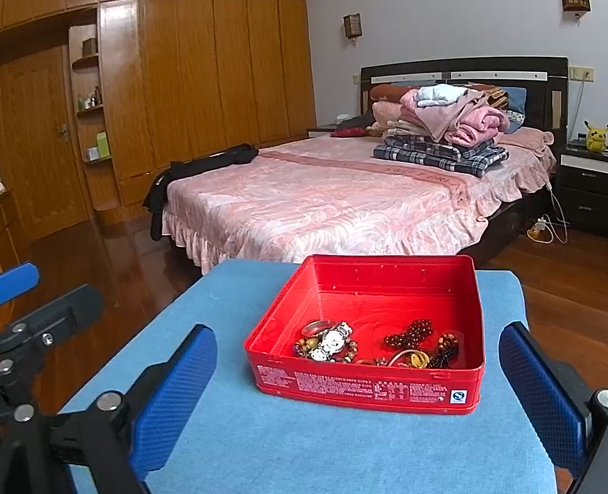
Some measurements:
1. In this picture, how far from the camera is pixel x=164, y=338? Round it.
50 centimeters.
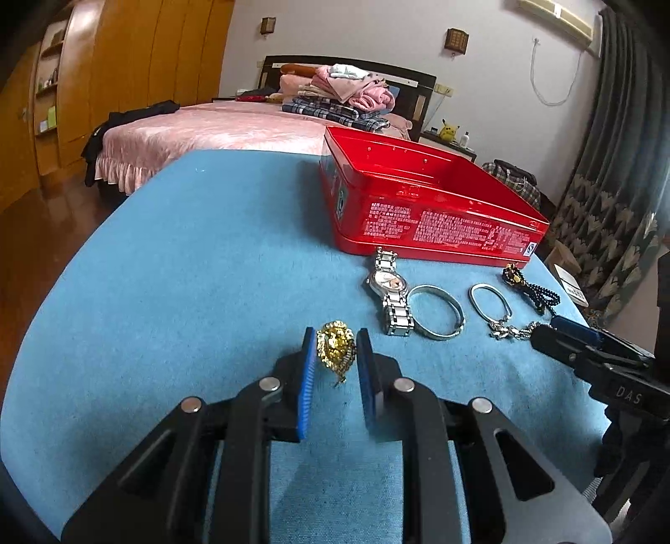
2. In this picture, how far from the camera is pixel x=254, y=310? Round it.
15 centimeters.
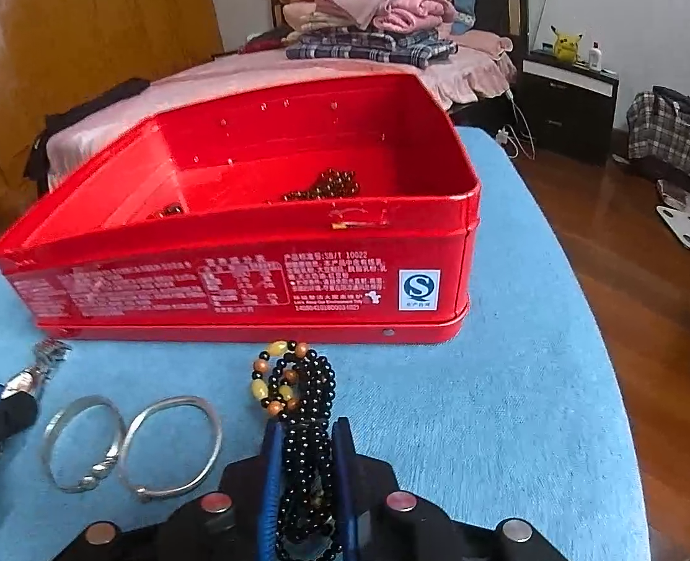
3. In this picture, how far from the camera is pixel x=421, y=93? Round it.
24 centimeters.
